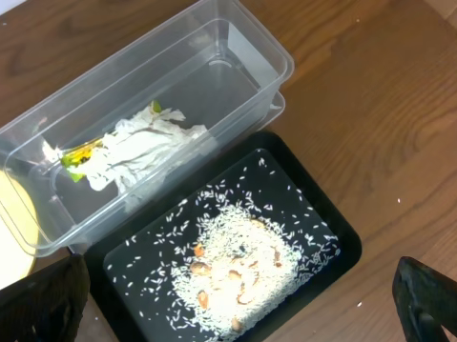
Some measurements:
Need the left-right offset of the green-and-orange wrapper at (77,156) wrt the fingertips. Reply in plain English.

The TCP must translate sideways to align with the green-and-orange wrapper at (77,156), by 19.2 cm left.

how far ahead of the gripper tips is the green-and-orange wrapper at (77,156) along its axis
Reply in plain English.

Projected onto the approach axis, the distance from the fingertips to the green-and-orange wrapper at (77,156) comes to 27.0 cm.

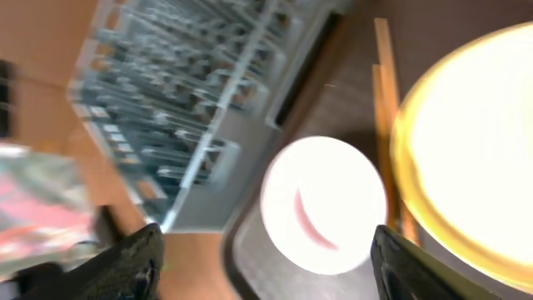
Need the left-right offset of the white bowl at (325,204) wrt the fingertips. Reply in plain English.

The TCP must translate sideways to align with the white bowl at (325,204), by 6.3 cm right.

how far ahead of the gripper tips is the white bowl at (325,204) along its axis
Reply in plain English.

Projected onto the approach axis, the distance from the fingertips to the white bowl at (325,204) comes to 16.4 cm.

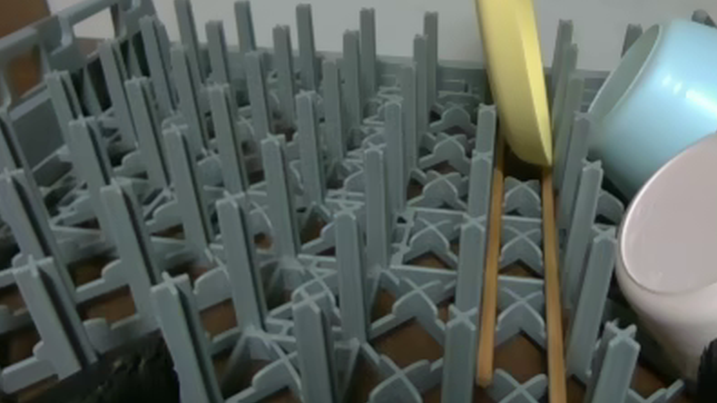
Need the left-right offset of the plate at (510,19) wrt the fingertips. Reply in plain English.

The TCP must translate sideways to align with the plate at (510,19), by 4.2 cm right.

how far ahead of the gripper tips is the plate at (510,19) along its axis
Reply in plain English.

Projected onto the approach axis, the distance from the fingertips to the plate at (510,19) comes to 23.8 cm.

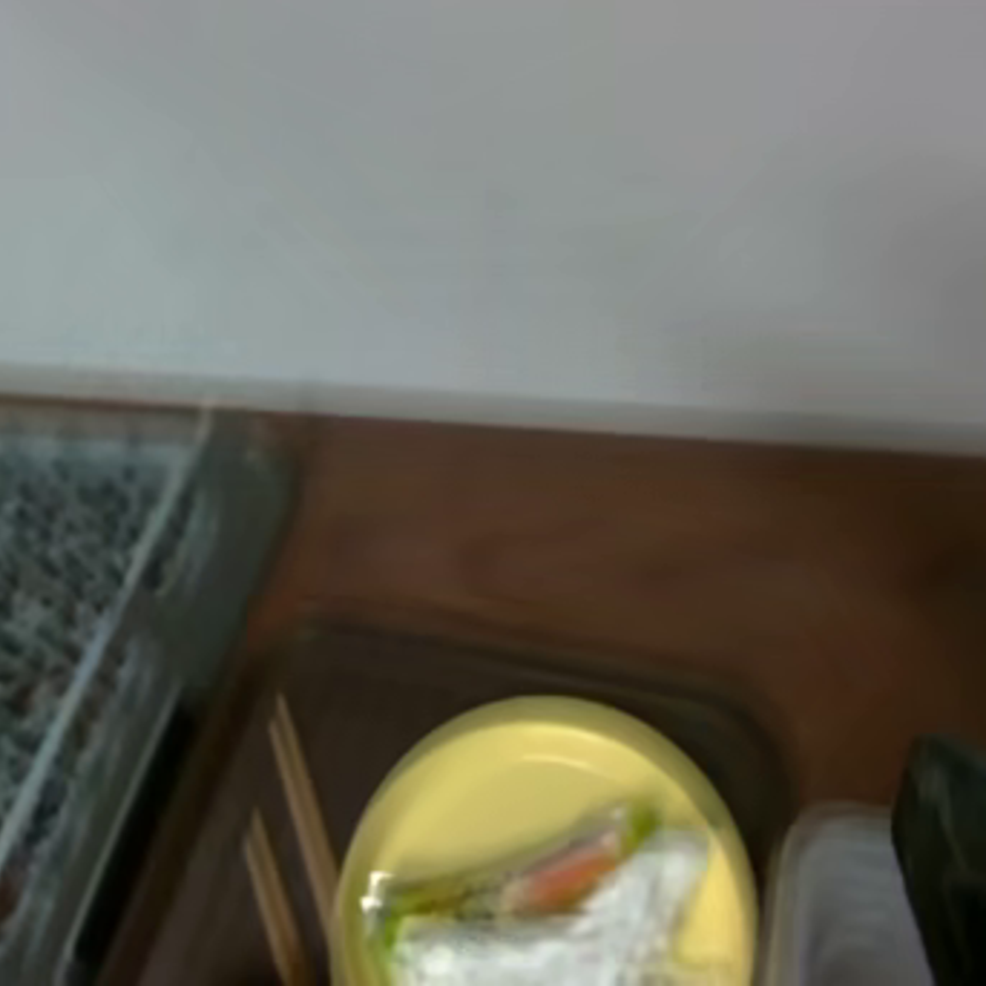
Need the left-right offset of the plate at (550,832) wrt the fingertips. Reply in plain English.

The TCP must translate sideways to align with the plate at (550,832), by 6.0 cm right.

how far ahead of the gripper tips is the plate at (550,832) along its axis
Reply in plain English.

Projected onto the approach axis, the distance from the fingertips to the plate at (550,832) comes to 26.6 cm.

